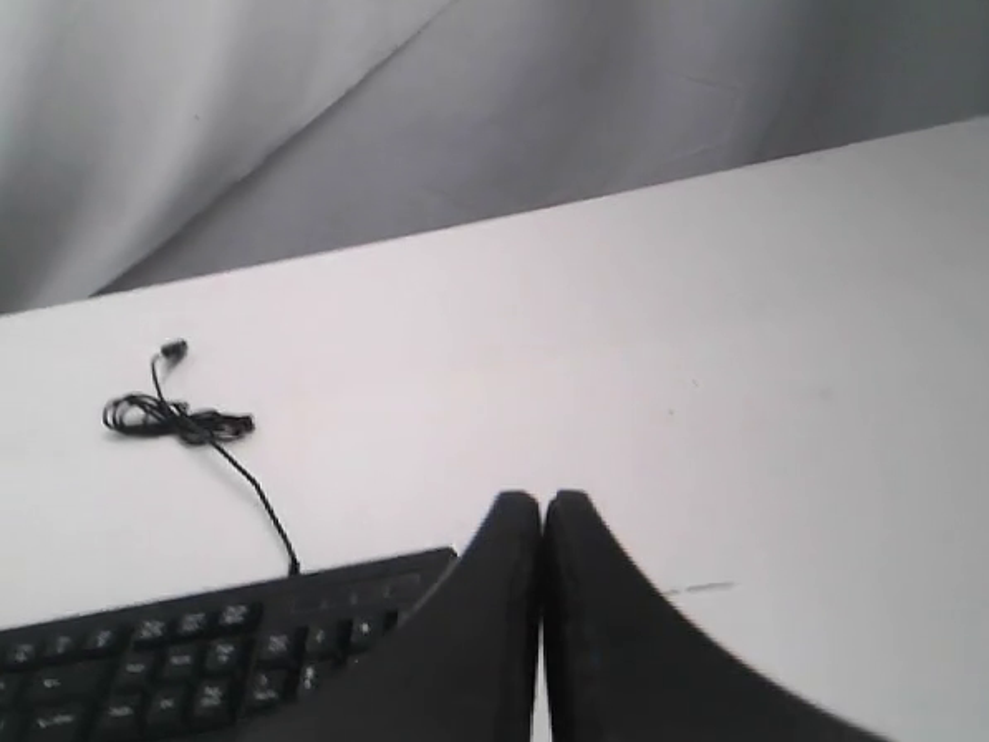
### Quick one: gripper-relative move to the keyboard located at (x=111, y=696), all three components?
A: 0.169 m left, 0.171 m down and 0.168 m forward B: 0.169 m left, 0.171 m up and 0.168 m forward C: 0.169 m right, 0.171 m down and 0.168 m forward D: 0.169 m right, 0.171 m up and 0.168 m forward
A

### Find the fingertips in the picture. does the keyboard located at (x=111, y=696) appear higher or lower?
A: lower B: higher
A

